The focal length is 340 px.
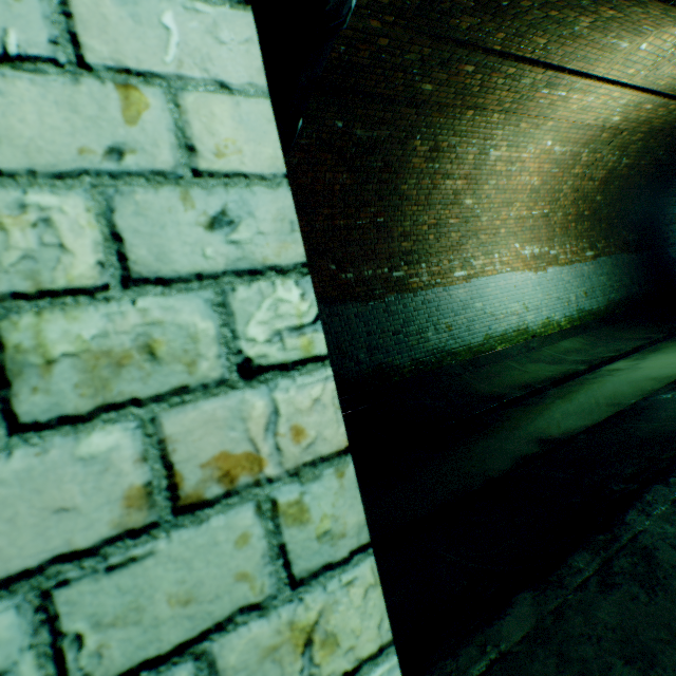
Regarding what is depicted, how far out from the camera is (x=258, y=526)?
29cm

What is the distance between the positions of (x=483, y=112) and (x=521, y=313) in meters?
4.36

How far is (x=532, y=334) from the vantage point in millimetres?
8039

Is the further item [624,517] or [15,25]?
[624,517]

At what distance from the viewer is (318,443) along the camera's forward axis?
32cm

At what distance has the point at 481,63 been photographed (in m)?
4.48

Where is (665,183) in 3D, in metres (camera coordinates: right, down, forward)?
(10.32, -4.87, 10.63)

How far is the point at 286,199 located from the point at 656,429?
3.88 meters

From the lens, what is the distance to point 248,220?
318mm

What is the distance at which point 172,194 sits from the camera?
293mm

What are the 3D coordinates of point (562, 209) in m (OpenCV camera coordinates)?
(5.81, -3.32, 8.74)

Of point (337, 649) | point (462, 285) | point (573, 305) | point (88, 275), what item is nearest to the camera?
point (88, 275)

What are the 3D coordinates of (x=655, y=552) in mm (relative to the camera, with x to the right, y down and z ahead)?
(1151, 779, 1226)

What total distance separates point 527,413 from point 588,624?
4.24 m

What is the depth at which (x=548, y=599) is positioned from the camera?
1.14 meters

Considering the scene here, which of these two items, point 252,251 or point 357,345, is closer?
point 252,251

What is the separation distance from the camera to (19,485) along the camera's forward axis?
0.75 ft

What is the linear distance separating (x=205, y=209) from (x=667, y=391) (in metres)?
5.38

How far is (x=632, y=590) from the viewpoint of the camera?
110 cm

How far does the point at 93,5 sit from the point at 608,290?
1232cm

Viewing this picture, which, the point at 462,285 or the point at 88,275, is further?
the point at 462,285

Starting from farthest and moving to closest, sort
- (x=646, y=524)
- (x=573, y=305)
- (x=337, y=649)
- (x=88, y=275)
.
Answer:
(x=573, y=305) → (x=646, y=524) → (x=337, y=649) → (x=88, y=275)

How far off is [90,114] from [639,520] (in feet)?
6.82
